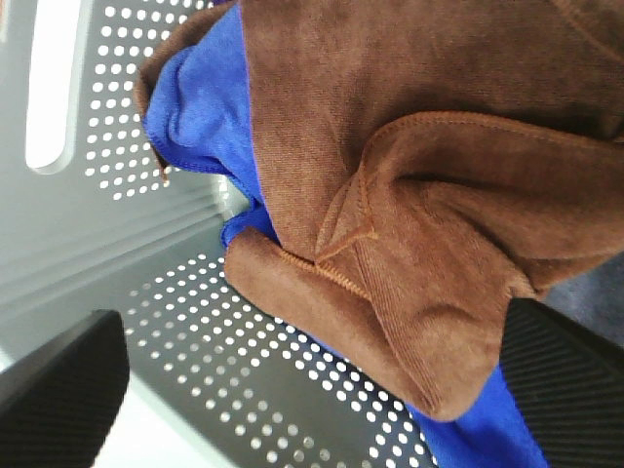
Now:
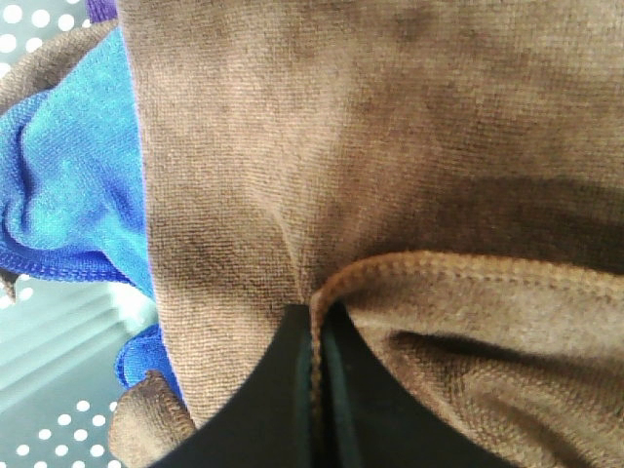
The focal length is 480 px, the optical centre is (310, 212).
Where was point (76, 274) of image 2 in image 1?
[200, 168]
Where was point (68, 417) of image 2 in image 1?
[194, 261]
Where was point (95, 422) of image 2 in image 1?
[210, 266]
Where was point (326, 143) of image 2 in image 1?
[354, 67]
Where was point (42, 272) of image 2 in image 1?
[180, 165]
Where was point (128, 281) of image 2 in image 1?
[231, 174]
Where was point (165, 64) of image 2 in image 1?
[262, 27]
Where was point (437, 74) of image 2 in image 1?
[412, 24]
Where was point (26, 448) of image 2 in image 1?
[172, 273]
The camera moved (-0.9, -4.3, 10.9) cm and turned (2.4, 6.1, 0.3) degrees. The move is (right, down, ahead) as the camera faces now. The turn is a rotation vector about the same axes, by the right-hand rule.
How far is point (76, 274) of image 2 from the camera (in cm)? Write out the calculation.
Match in image 1: (200, 168)
Lens distortion: small
Without the rotation = (200, 168) rotated by (-2.4, -6.1, -0.3) degrees = (145, 188)
Disparity in y = 188 - 274 = -86 px
Pixels from centre = 188 - 212 = -24 px
Depth = (focal length * move down - pixels from centre * move ahead) / disparity = (480 * (-4.3) - (-24) * 10.9) / (-86) = (-2064 - (-261.6)) / (-86) = -1802.4 / (-86) = 21.0 cm
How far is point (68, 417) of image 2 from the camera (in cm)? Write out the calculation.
Match in image 1: (194, 261)
Lens distortion: small
Without the rotation = (194, 261) rotated by (-2.4, -6.1, -0.3) degrees = (138, 284)
Disparity in y = 284 - 417 = -133 px
Pixels from centre = 284 - 212 = 72 px
Depth = (focal length * move down - pixels from centre * move ahead) / disparity = (480 * (-4.3) - 72 * 10.9) / (-133) = (-2064 - 784.8) / (-133) = -2848.8 / (-133) = 21.4 cm
